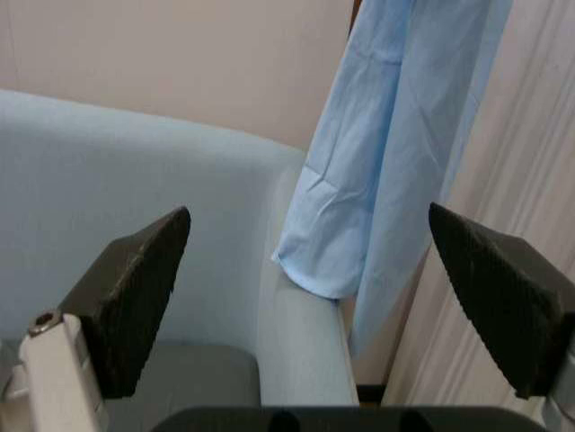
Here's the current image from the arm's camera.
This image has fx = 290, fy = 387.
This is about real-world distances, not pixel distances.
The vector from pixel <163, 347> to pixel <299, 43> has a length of 61.4 cm.
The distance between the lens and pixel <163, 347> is 68.3 cm.
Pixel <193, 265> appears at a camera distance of 64.6 cm.
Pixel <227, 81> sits 67.8 cm from the camera.
